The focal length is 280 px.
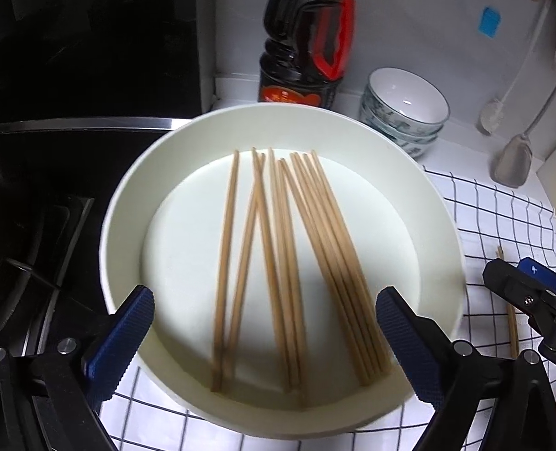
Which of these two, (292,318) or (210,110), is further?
(210,110)

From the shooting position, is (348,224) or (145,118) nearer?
(348,224)

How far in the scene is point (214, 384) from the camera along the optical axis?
18.0cm

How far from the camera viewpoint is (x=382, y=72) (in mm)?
319

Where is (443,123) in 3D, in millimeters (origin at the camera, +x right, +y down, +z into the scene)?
(205, -121, 284)

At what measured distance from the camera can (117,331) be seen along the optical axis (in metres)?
0.074

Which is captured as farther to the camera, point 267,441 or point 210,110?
point 210,110

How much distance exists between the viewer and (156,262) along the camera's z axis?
0.227 meters

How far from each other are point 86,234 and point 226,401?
22.4cm

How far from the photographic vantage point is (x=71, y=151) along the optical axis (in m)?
0.314

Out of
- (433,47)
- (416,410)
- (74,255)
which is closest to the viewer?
(416,410)

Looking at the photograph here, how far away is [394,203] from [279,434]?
0.816 ft

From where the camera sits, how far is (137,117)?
34.2 cm

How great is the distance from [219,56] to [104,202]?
0.848 feet

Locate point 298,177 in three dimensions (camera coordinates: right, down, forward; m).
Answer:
(0.022, -0.051, 0.292)

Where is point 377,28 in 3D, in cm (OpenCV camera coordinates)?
(13.9, -26.4, 29.3)

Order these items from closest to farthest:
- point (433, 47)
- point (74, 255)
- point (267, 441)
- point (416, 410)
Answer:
point (267, 441) < point (416, 410) < point (74, 255) < point (433, 47)

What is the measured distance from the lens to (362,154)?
11.40 inches

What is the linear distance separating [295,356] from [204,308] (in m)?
0.082

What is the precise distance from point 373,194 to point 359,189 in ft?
0.054

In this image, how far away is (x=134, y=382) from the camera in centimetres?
17.9

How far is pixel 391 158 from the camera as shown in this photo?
26.8 centimetres

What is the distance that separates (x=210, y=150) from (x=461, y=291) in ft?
0.885
